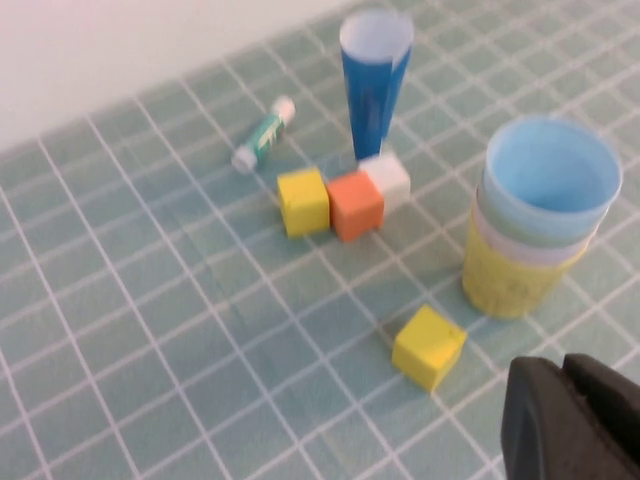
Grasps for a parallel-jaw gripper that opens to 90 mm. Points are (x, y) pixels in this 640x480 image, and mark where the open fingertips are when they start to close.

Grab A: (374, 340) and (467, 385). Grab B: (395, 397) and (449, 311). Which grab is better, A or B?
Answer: A

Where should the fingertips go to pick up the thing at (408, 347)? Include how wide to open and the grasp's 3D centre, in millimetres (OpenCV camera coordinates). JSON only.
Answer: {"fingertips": [[392, 330], [461, 379]], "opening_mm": 59, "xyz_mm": [73, 76, 431]}

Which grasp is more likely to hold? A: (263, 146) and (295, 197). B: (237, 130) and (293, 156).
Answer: B

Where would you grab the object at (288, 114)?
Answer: [[249, 131], [286, 147]]

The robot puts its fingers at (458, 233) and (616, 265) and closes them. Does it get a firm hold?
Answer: No

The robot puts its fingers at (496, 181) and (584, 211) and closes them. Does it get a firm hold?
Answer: No

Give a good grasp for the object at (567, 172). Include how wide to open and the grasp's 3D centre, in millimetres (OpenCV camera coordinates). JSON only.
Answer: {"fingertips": [[468, 171], [613, 224]], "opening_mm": 90, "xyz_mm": [133, -31, 377]}

